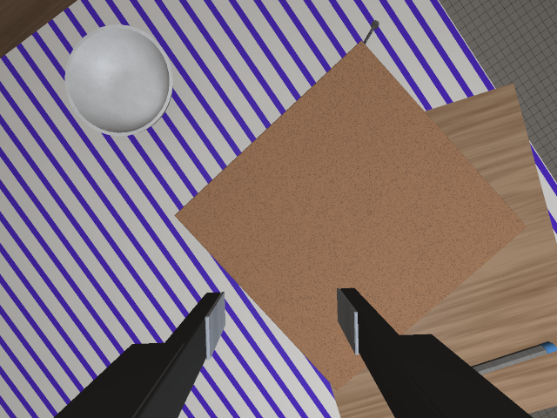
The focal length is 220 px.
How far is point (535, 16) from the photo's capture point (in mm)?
1030

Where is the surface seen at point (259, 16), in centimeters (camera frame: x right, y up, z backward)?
(-1.8, 18.8, -21.1)

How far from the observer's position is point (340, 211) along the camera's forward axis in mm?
188

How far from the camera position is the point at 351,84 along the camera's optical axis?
18.3cm

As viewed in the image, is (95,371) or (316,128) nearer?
(316,128)

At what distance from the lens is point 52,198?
8.67 inches

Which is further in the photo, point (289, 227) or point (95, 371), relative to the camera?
point (95, 371)

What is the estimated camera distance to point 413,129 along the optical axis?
18.4 centimetres

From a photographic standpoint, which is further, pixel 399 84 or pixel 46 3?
pixel 46 3

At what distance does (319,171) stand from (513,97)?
0.686 ft

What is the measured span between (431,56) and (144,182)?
0.309 m

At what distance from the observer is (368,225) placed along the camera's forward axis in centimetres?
18.8

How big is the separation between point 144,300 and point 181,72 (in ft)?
0.768

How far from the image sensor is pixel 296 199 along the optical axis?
7.39 inches

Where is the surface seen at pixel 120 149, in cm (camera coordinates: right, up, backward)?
(-15.9, 6.0, -21.7)

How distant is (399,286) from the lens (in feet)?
0.622

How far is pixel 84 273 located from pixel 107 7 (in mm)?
267
